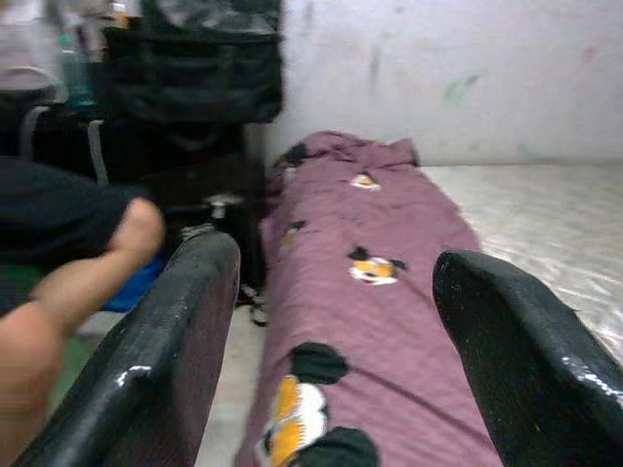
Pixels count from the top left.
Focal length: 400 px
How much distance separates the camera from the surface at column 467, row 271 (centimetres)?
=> About 8.6 cm
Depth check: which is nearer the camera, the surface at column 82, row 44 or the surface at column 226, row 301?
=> The surface at column 226, row 301
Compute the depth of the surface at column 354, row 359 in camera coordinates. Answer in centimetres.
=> About 60.4 cm
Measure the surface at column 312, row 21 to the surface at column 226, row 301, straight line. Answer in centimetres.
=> About 141.1 cm
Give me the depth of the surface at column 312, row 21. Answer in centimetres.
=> About 130.2 cm
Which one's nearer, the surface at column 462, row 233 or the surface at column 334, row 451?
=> The surface at column 334, row 451
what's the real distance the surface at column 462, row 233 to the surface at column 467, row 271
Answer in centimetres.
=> About 93.2 cm
